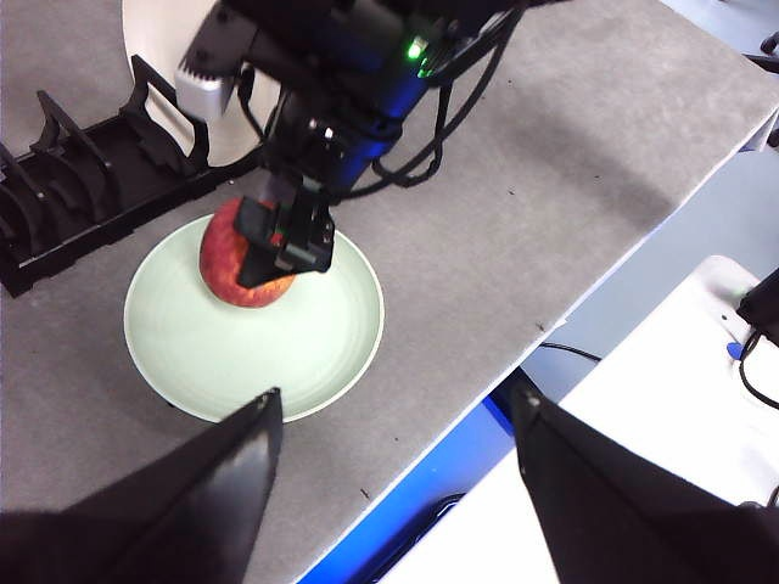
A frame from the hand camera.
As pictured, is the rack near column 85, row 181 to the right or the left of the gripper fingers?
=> left
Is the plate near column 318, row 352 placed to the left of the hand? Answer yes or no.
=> yes
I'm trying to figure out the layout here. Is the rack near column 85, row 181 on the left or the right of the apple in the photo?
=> left
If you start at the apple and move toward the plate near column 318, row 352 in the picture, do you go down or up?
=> down
